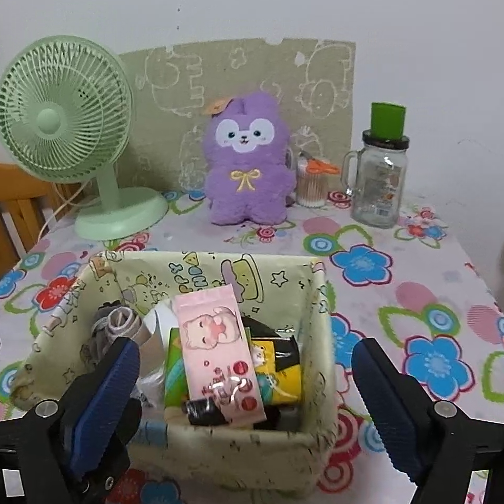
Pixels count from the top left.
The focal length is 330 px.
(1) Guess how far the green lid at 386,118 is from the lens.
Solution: From the lens, the green lid at 386,118 is about 394 millimetres away.
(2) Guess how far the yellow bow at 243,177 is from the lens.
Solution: From the lens, the yellow bow at 243,177 is about 470 millimetres away.
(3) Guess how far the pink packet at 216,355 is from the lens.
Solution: From the lens, the pink packet at 216,355 is about 185 millimetres away.
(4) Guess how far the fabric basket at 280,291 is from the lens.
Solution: From the lens, the fabric basket at 280,291 is about 268 millimetres away.
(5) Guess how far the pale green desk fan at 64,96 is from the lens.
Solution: From the lens, the pale green desk fan at 64,96 is about 327 millimetres away.
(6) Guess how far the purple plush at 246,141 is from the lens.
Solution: From the lens, the purple plush at 246,141 is about 471 millimetres away.
